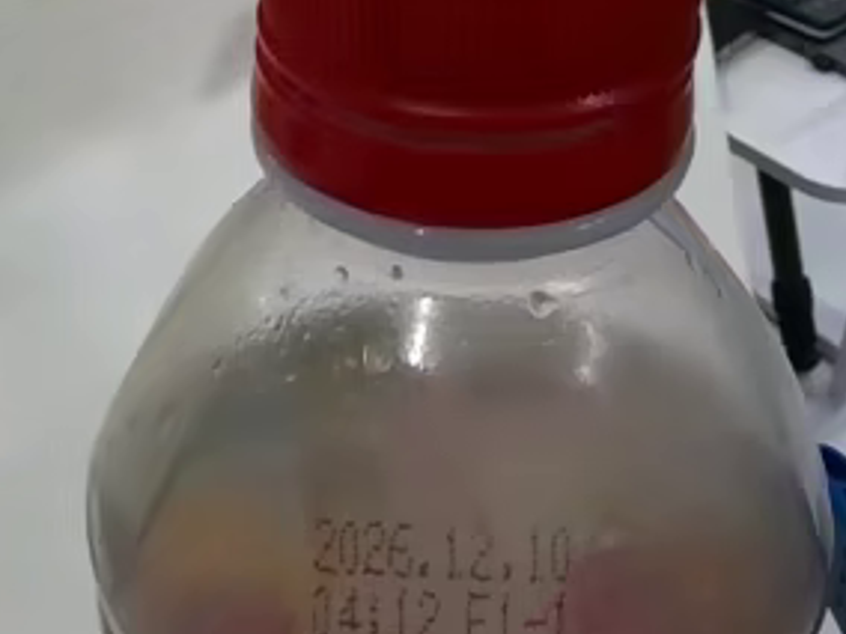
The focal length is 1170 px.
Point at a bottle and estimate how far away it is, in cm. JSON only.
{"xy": [460, 453], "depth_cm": 8.0}
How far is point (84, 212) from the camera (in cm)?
39.4
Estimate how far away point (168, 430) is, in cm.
9.1
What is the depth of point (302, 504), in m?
0.08
